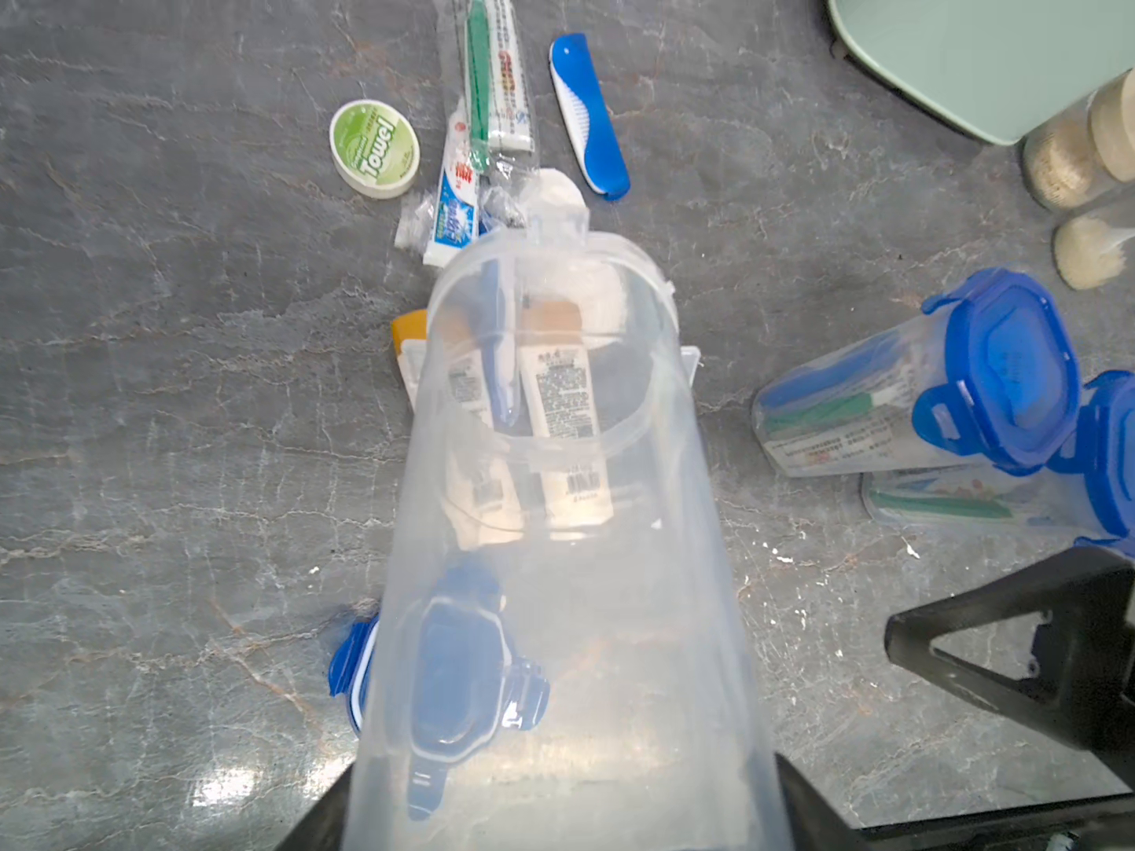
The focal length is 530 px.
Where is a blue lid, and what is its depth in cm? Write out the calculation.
Position in the image: (1001, 410)
Opposite edges: (990, 460), (1008, 270)
Size in the image = sqrt((1008 - 990)^2 + (460 - 270)^2) = 191 px
Actual size ≈ 8.4 cm
Distance = focal length * actual size / size in the image = 530 * 8.4 / 191 = 23.3 cm
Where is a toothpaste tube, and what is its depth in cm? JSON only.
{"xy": [456, 221], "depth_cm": 27.9}
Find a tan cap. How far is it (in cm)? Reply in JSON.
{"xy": [1132, 122], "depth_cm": 43.3}
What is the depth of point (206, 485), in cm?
25.3
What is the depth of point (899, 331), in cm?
27.3
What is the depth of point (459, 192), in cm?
28.3
